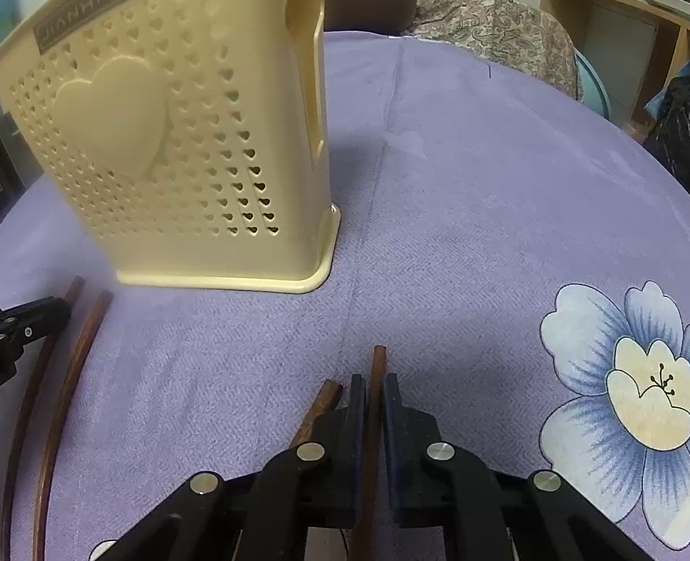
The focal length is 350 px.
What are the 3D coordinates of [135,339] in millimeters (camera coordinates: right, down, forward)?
(-107, 28, 150)

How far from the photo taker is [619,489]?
84 millimetres

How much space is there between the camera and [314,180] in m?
0.13

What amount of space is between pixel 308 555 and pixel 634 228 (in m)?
0.25

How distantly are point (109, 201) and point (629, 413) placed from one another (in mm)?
245

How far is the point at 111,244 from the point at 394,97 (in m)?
0.26

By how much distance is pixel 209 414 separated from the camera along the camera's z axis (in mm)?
124

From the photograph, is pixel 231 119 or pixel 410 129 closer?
pixel 231 119

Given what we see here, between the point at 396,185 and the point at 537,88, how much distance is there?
265mm

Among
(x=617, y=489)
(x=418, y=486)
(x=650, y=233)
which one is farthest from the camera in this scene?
(x=650, y=233)

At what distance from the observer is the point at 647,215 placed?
6.75 inches

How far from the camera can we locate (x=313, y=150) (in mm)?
127

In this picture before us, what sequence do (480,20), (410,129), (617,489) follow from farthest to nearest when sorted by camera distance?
(480,20), (410,129), (617,489)

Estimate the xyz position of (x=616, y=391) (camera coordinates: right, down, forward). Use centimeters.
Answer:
(11.7, 4.7, 10.9)

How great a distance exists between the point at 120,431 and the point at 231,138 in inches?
5.12

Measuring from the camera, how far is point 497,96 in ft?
0.93

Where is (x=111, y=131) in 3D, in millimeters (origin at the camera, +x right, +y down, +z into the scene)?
(-84, -53, 94)

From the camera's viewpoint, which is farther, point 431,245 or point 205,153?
point 431,245

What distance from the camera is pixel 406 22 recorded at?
528mm

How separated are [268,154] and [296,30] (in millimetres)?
41

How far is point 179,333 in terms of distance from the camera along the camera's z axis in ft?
0.49

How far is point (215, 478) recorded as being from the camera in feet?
0.21
